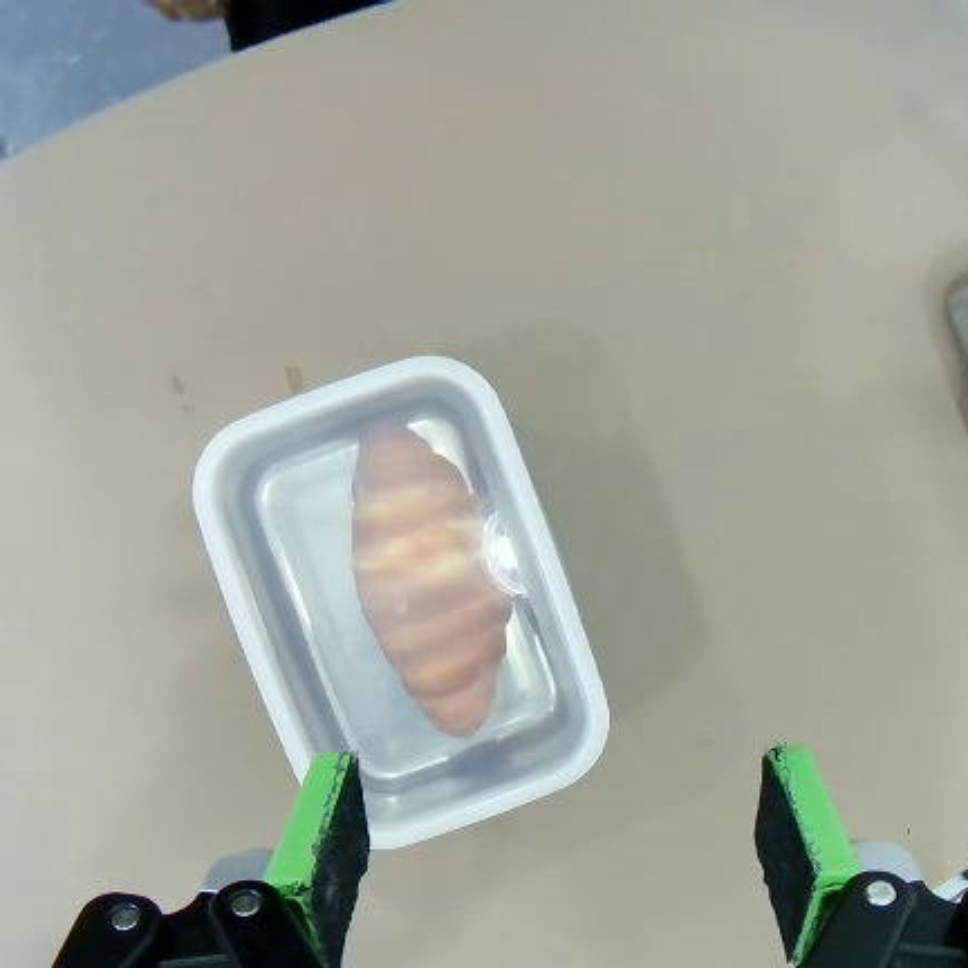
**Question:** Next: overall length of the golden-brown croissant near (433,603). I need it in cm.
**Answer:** 14.3

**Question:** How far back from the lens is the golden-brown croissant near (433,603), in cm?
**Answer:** 34.6

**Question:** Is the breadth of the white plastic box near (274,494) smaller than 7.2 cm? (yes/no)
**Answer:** No

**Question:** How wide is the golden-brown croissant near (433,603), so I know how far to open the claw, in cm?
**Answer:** 5.7

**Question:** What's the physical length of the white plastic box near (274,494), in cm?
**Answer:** 20.3

